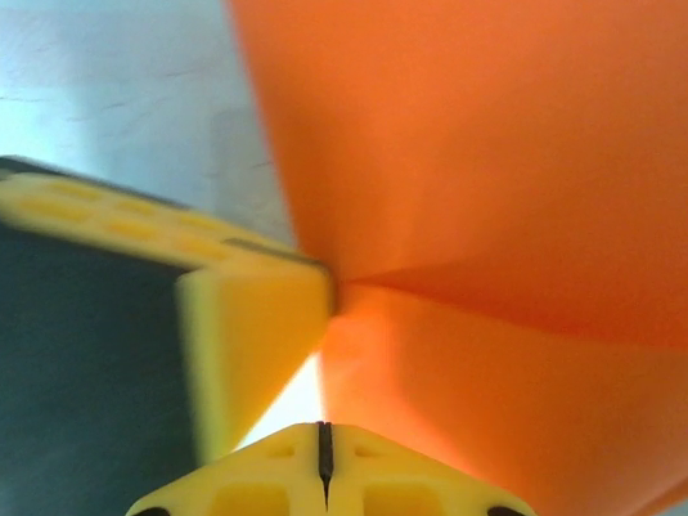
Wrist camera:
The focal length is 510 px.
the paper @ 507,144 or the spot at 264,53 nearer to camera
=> paper @ 507,144
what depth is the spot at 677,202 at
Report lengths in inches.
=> 2.7
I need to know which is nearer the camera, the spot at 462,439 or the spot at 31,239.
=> spot at 31,239
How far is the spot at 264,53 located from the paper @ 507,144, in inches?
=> 2.1
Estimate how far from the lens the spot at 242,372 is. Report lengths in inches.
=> 3.2
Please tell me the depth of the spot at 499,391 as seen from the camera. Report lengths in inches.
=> 3.6
